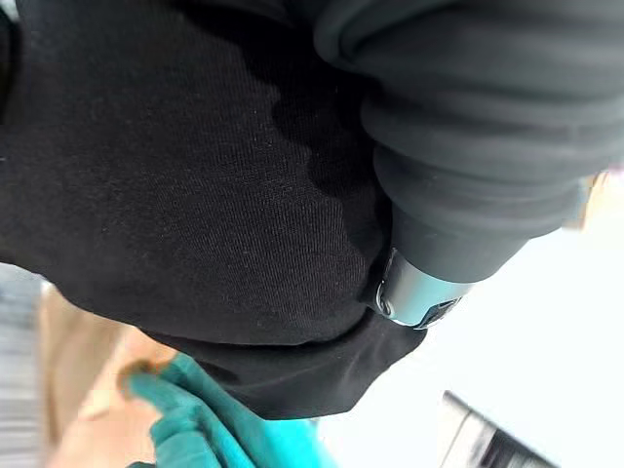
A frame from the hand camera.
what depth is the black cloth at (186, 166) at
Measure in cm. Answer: 7.4 cm or so.
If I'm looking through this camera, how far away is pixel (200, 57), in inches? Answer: Estimated at 2.5 in.
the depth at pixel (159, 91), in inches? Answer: Depth: 2.6 in.
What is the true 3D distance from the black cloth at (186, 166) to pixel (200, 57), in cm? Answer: Somewhere around 2.4 cm.
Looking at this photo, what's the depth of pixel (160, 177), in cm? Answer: Roughly 7.5 cm from the viewpoint.
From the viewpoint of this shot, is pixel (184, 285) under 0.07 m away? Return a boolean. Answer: false
